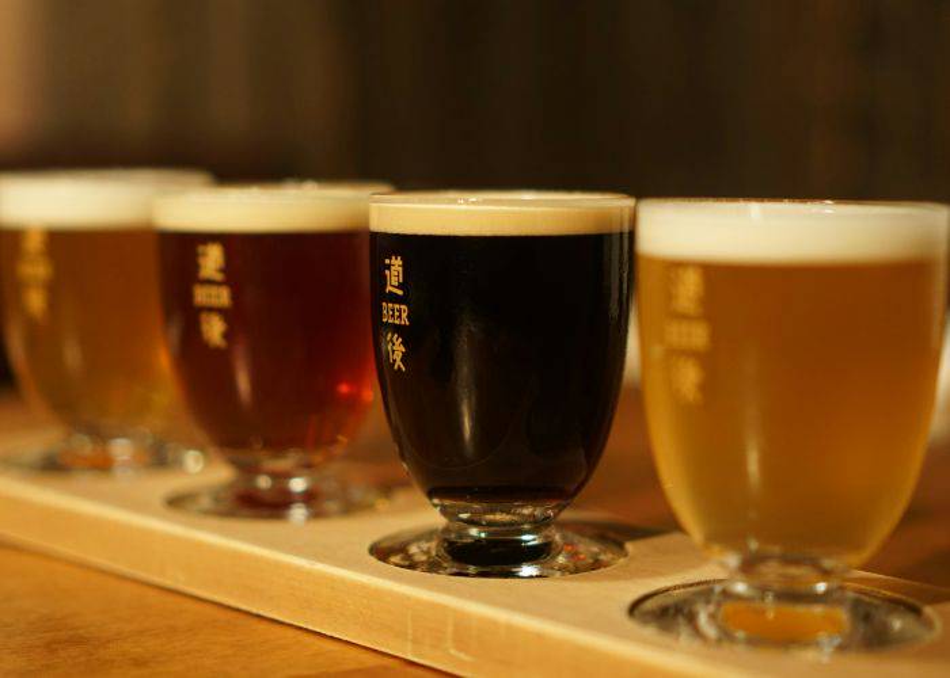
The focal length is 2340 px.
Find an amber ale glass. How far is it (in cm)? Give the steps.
Position in the image: (789, 396)
Edge pixels: (785, 205), (797, 640)
Span in pixels = √((797 − 785)² + (640 − 205)²) = 435 px
True span ≈ 9.3 cm
Depth = focal length × true span / span in pixels = 2340 × 9.3 / 435 = 50.0 cm
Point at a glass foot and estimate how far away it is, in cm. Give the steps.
Position in the image: (785, 619)
Edge pixels: (630, 610), (937, 627)
Span in pixels = √((937 − 630)² + (627 − 610)²) = 307 px
True span ≈ 6.7 cm
Depth = focal length × true span / span in pixels = 2340 × 6.7 / 307 = 51.1 cm
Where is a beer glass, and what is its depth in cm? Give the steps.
Position in the image: (501, 368)
Edge pixels: (498, 574), (504, 191)
Span in pixels = √((504 − 498)² + (574 − 191)²) = 383 px
True span ≈ 9.1 cm
Depth = focal length × true span / span in pixels = 2340 × 9.1 / 383 = 55.6 cm
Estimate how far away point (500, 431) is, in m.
0.557
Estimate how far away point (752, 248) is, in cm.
49.4
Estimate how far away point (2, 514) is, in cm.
68.2
